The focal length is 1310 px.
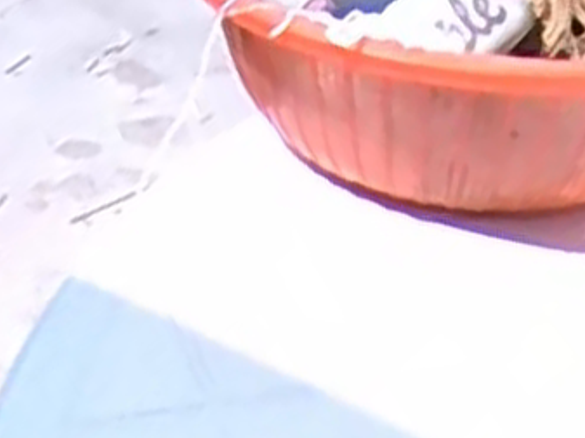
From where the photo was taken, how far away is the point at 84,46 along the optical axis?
6.613 ft

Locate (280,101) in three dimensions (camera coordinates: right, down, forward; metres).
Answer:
(-0.005, -0.050, 0.558)

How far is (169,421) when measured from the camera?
1.463ft

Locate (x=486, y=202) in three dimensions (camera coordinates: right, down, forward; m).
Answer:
(0.078, -0.007, 0.539)

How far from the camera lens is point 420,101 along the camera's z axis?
1.632 ft

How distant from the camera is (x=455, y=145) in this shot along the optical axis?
1.687 feet

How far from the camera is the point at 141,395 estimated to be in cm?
45.4

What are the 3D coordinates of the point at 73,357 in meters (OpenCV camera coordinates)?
(-0.079, 0.050, 0.466)

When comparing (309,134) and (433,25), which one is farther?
(309,134)

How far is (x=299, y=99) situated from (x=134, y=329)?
12.7 centimetres

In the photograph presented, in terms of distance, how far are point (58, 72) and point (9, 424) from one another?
157.8cm

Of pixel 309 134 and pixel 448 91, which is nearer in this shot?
pixel 448 91

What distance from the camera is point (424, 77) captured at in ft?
1.59

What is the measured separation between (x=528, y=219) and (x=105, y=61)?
4.983ft

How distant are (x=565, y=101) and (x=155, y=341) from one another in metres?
0.17

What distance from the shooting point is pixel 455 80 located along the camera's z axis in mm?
483

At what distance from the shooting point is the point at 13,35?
2024 mm

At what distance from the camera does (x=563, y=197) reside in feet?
1.78

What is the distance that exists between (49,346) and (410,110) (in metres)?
0.16

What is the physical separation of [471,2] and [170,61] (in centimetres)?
153.4
